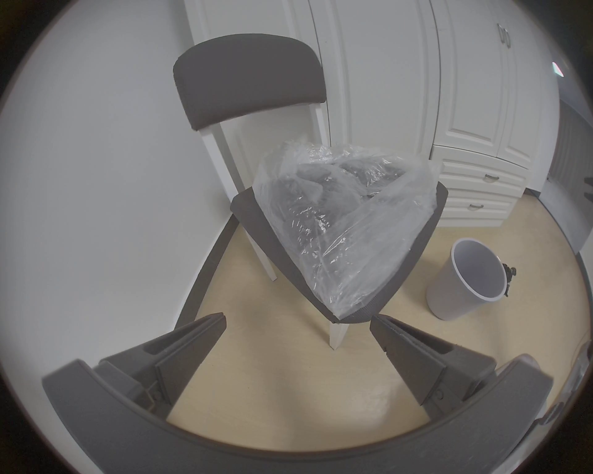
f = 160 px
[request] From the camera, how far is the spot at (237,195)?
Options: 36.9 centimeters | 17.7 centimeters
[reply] 36.9 centimeters
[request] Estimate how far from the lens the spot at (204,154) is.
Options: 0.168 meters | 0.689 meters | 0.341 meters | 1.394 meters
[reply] 0.689 meters
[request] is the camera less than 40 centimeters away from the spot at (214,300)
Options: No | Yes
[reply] No
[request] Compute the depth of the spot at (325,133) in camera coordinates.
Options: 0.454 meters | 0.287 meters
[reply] 0.454 meters
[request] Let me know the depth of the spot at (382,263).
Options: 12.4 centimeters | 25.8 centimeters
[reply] 12.4 centimeters
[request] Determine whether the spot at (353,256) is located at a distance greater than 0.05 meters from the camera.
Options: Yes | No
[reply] Yes
